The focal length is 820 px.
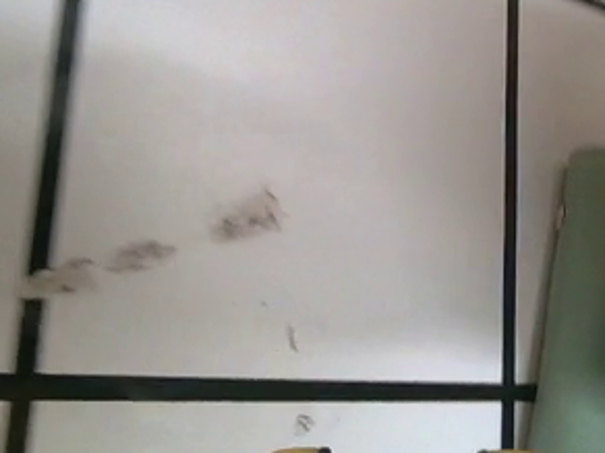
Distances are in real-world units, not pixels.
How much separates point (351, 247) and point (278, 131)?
2.6cm

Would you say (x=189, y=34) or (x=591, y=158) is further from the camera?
(x=591, y=158)

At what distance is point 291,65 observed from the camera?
15.6 cm

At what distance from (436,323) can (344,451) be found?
0.032 m

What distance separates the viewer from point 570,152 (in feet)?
0.638

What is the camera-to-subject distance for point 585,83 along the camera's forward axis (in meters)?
0.200

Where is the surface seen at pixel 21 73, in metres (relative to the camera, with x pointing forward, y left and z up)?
(0.131, 0.043, 0.024)

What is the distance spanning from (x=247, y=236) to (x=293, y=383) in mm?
28

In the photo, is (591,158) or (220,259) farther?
(591,158)

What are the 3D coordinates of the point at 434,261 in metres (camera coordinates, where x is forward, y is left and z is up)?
(0.169, -0.027, -0.007)

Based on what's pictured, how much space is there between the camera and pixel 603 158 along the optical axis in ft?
0.602

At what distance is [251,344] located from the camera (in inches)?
5.73

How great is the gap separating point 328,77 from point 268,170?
0.024m

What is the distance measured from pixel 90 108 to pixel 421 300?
74 mm

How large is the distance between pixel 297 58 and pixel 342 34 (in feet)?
0.041

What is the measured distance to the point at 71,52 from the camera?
0.442 ft

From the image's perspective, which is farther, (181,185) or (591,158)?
(591,158)

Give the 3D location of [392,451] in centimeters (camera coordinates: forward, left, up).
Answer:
(15.8, -1.8, -4.3)

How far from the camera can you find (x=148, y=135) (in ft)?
0.459

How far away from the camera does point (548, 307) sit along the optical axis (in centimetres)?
18.4

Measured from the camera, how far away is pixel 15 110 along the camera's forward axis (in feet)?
0.425
